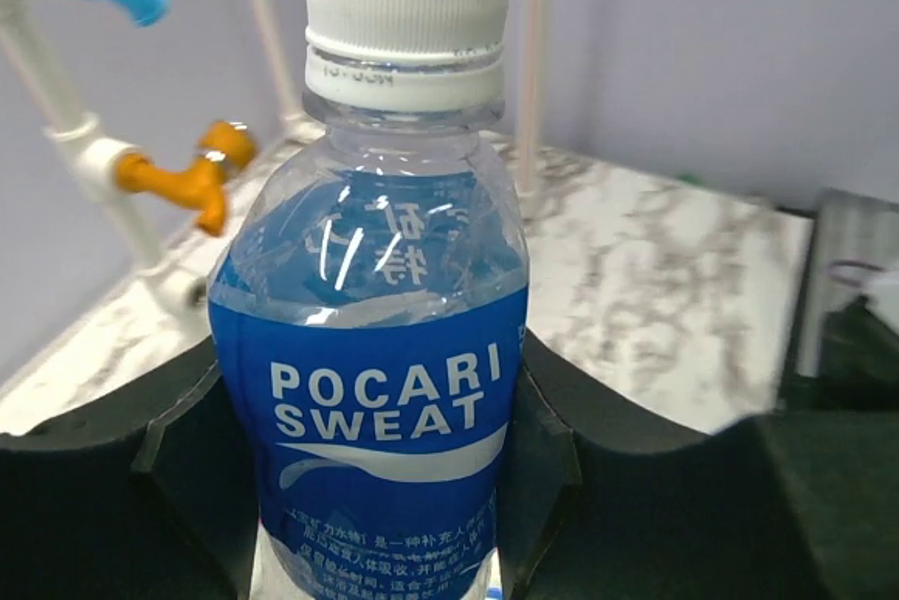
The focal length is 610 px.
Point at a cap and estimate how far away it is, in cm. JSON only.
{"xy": [405, 3], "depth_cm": 8.0}
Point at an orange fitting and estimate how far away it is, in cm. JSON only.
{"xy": [228, 149], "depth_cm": 42.0}
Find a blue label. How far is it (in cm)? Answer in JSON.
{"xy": [377, 425], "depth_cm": 9.3}
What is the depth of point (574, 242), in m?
0.749
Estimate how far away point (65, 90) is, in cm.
40.8
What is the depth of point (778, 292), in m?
0.672
